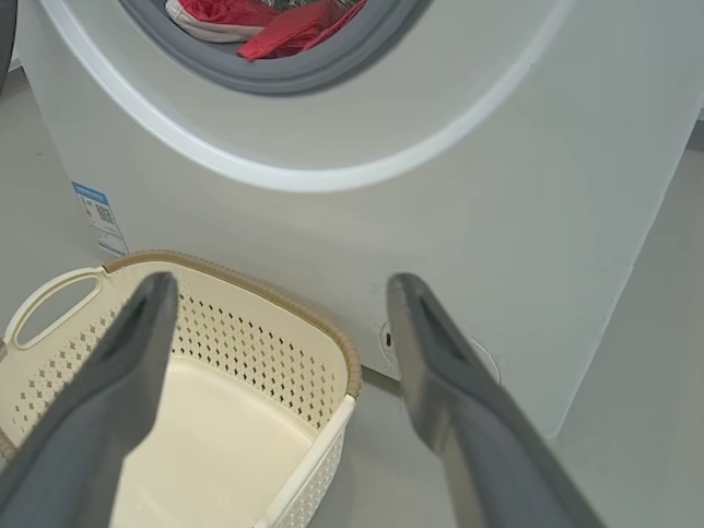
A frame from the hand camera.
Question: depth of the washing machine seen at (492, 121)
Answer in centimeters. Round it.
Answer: Depth: 32cm.

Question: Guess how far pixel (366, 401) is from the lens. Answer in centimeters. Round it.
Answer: Roughly 54cm.

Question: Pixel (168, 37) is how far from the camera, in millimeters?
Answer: That's 411mm.

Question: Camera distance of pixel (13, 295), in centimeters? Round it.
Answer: The camera is 63cm from pixel (13, 295).

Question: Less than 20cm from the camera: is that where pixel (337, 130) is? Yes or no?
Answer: No.

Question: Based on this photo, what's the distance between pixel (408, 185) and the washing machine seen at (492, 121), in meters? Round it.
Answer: That's roughly 0.07m.

